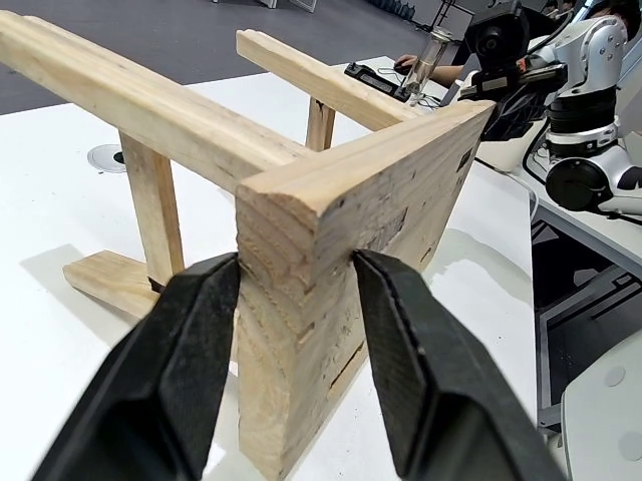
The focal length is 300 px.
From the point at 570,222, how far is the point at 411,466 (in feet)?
3.08

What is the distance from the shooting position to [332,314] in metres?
0.11

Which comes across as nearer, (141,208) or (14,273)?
(141,208)

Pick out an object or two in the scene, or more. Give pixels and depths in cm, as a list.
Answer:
- crossbar (155,214): 16.9 cm

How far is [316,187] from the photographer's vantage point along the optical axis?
76 mm

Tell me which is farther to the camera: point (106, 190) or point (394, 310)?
point (106, 190)

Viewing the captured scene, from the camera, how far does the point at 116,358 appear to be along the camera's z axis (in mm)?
55

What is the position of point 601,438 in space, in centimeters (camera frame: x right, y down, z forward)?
(27.1, 17.8, 28.2)

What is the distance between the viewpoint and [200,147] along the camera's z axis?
0.358 ft

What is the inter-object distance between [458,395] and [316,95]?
25.0 cm

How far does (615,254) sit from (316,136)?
0.88 metres

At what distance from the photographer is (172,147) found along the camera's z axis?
115mm

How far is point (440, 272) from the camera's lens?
384 millimetres

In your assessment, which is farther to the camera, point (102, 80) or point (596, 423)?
point (596, 423)

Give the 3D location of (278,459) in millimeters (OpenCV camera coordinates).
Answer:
(-16, 93, 135)

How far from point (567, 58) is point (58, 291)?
1.690 feet

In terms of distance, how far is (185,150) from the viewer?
0.11m

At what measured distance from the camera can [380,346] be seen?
0.252 ft
